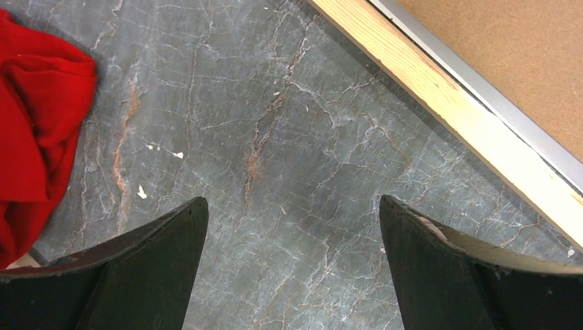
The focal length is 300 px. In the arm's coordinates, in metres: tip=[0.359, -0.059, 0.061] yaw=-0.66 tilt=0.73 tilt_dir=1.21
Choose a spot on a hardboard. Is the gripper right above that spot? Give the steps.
Hardboard: pixel (515, 37)
Going straight down, the gripper lands at: (312, 179)
Gap right in the image: about 0.105 m
Gap up in the image: about 0.082 m
Image right, in the arm's axes = (cos(yaw), sin(yaw)) = (cos(-0.66), sin(-0.66)) = (0.790, -0.613)
Image up, in the arm's axes = (-sin(yaw), cos(yaw)) = (0.613, 0.790)
Move = gap right * image right + gap up * image up = 0.105 * (0.790, -0.613) + 0.082 * (0.613, 0.790) = (0.133, 0.000) m
Target = tip + move = (0.359, -0.059) + (0.133, 0.000) = (0.492, -0.059) m
Length of the move = sqrt(0.133^2 + 0.000^2) = 0.133 m
Lined up (within 0.02 m)? 0.133 >= 0.02, so no
